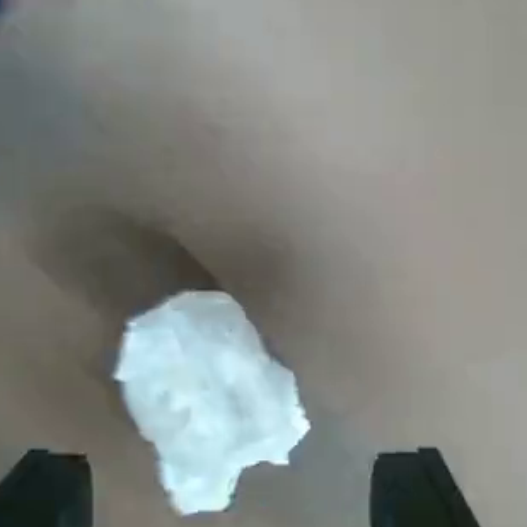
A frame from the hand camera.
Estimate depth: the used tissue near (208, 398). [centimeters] 26.0 cm
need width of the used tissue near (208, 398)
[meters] 0.062 m
